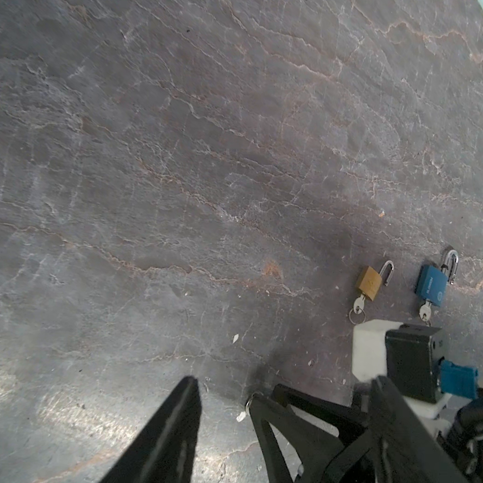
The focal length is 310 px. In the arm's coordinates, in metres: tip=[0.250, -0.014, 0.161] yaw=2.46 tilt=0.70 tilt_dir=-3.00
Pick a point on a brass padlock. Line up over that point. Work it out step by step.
Brass padlock: at (371, 282)
Spot straight below the gripper: (173, 299)
Gap right in the image ~ 0.187 m
Gap up in the image ~ -0.004 m
Image right, in the arm's axes = (cos(yaw), sin(yaw)) = (cos(2.46), sin(2.46)) = (-0.777, 0.630)
Image up, in the arm's axes = (-sin(yaw), cos(yaw)) = (-0.630, -0.777)
Move = gap right * image right + gap up * image up = 0.187 * (-0.777, 0.630) + (-0.004) * (-0.630, -0.777) = (-0.143, 0.121) m
Goal = tip + move = (0.250, -0.014) + (-0.143, 0.121) = (0.107, 0.107) m
Distance to move = sqrt((-0.143)**2 + 0.121**2) = 0.187 m
Already lined up (within 0.02 m)? 0.187 >= 0.02, so no
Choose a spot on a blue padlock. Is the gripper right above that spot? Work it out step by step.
Blue padlock: at (431, 285)
Spot straight below the gripper: (173, 299)
Gap right in the image ~ 0.277 m
Gap up in the image ~ -0.015 m (measured parallel to the ground, though from here the point appears above the landing spot)
Image right, in the arm's axes = (cos(yaw), sin(yaw)) = (cos(2.46), sin(2.46)) = (-0.777, 0.630)
Image up, in the arm's axes = (-sin(yaw), cos(yaw)) = (-0.630, -0.777)
Move = gap right * image right + gap up * image up = 0.277 * (-0.777, 0.630) + (-0.015) * (-0.630, -0.777) = (-0.206, 0.186) m
Goal = tip + move = (0.250, -0.014) + (-0.206, 0.186) = (0.044, 0.172) m
Distance to move = sqrt((-0.206)**2 + 0.186**2) = 0.278 m
Lined up (within 0.02 m)? 0.278 >= 0.02, so no
